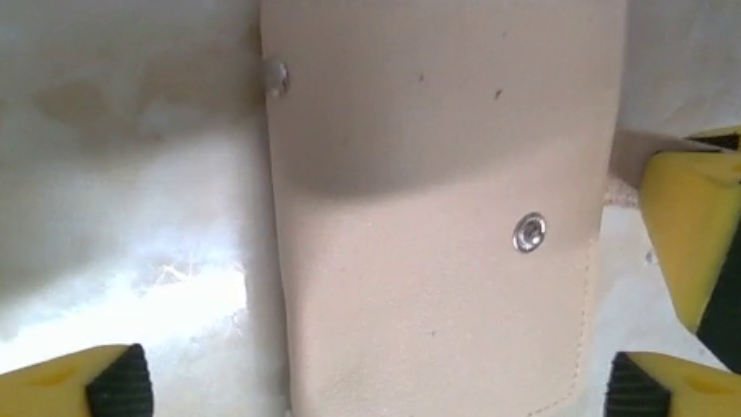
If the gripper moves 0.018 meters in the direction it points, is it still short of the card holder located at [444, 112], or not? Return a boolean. true
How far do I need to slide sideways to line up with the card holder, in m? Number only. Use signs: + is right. +0.012
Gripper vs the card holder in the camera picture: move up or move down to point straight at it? up
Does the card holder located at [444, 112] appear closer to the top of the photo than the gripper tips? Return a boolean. true
